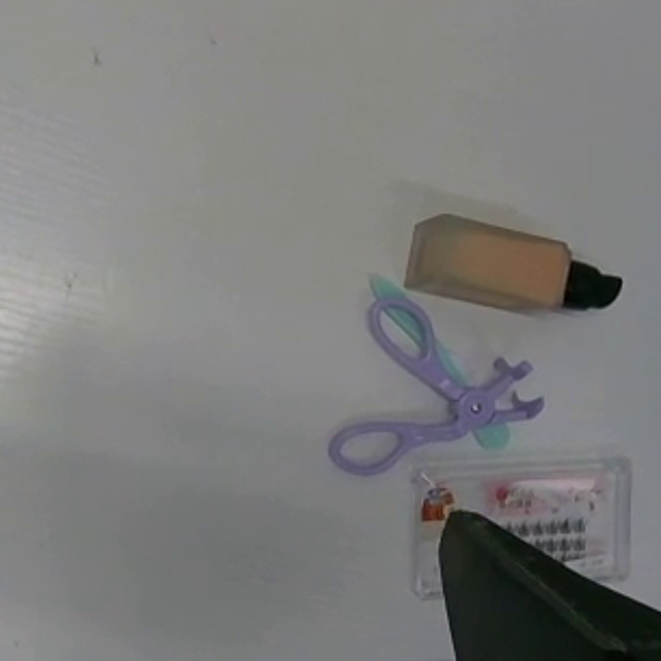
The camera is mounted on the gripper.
How wide is the tan bottle where the fingers would close on it, in mm?
Answer: around 33mm
Check the length of the tan bottle. Use mm.
Answer: around 102mm
